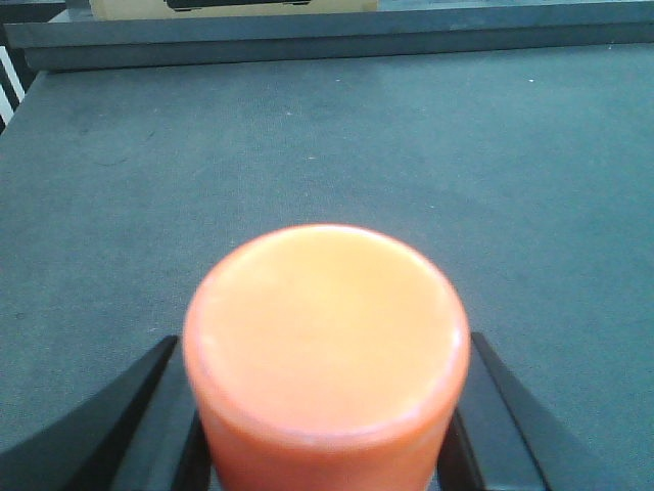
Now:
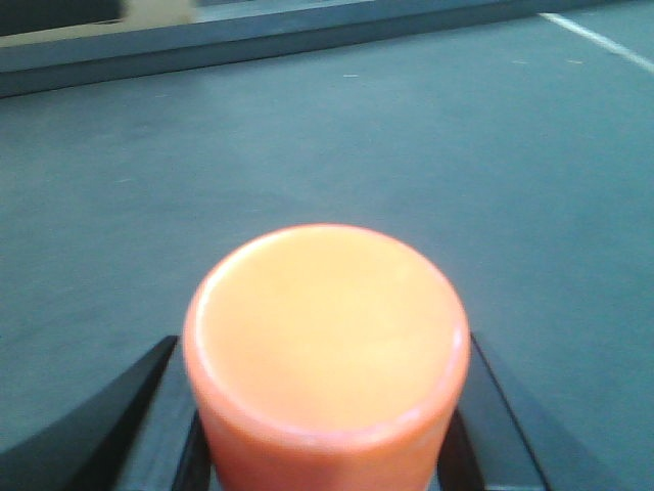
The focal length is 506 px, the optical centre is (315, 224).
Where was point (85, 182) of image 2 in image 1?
[273, 153]
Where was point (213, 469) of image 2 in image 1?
on the gripper
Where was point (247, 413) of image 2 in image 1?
moved
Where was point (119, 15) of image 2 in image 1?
out of view
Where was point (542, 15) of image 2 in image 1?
out of view
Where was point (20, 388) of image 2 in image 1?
hidden
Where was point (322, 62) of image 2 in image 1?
[501, 64]
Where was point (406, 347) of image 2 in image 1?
moved
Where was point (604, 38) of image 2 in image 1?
out of view
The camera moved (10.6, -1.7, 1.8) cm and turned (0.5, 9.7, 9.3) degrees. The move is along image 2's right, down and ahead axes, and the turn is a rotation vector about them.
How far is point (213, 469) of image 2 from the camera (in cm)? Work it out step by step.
Same point in image 1: it moves with the camera, so can't triangulate
Depth by eye ≈ 9.6 cm
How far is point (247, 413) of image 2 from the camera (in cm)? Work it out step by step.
Same point in image 1: it moved, so can't triangulate
Depth by eye ≈ 7.4 cm
